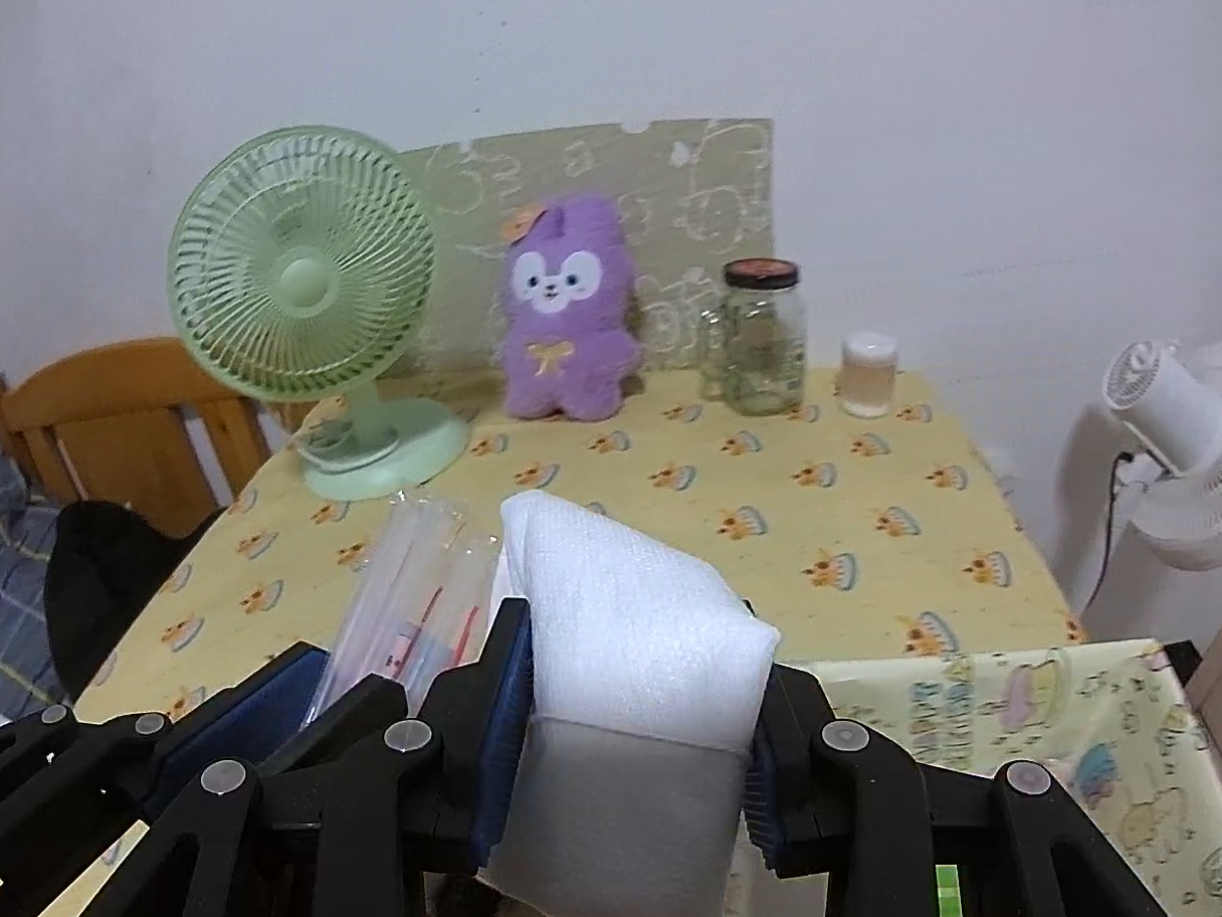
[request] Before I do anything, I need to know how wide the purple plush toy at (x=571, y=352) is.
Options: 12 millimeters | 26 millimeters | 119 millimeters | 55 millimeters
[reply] 119 millimeters
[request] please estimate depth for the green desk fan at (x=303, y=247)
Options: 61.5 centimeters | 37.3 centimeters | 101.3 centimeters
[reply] 37.3 centimeters
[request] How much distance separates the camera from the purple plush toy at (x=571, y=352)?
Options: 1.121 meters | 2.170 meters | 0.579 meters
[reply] 0.579 meters
